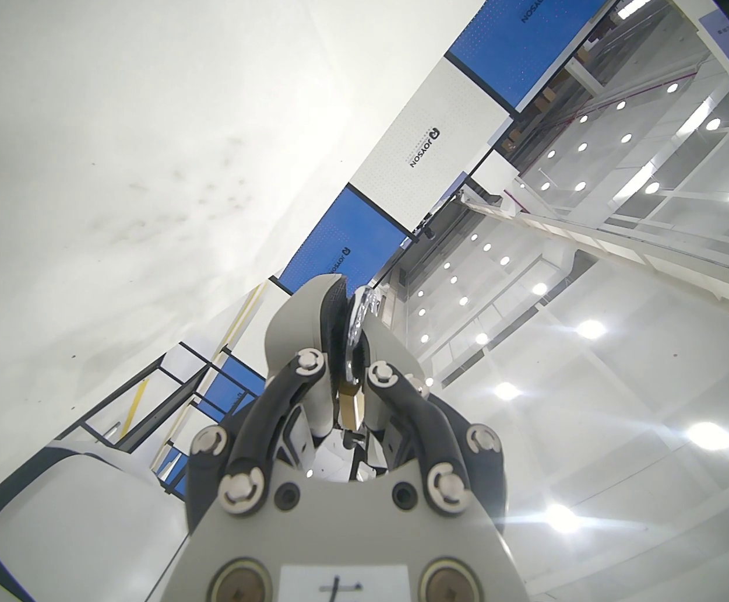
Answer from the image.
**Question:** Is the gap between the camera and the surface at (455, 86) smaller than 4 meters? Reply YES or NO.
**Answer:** YES

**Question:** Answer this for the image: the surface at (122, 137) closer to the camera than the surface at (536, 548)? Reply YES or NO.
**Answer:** YES

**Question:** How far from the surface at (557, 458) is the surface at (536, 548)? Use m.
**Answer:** roughly 1.83 meters

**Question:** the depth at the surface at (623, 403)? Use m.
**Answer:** roughly 5.65 meters

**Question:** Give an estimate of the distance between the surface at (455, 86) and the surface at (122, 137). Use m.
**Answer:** roughly 3.05 meters

